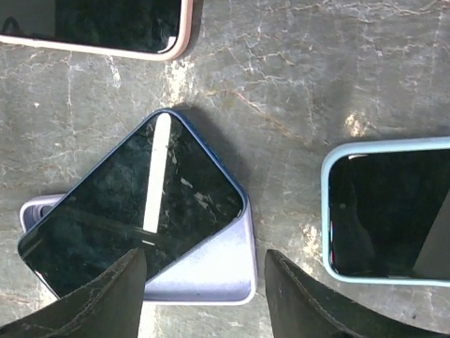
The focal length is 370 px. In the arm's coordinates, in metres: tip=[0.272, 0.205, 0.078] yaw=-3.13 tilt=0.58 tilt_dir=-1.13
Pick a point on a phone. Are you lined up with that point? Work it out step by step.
Phone: pixel (131, 19)
Spot straight below the gripper: (229, 216)
Error right in the image ≈ -0.052 m
Error up in the image ≈ 0.097 m
Image right, in the arm's axes = (cos(yaw), sin(yaw)) = (cos(-3.13), sin(-3.13)) = (-1.000, -0.012)
Image up, in the arm's axes = (-sin(yaw), cos(yaw)) = (0.012, -1.000)
Move = error right × image right + error up × image up = -0.052 × (-1.000, -0.012) + 0.097 × (0.012, -1.000) = (0.053, -0.096) m
Target = tip + move = (0.272, 0.205) + (0.053, -0.096) = (0.325, 0.109) m
Length of the move = √(0.053² + (-0.096)²) = 0.110 m
Lined up (within 0.02 m)? 0.110 ≥ 0.02, so no
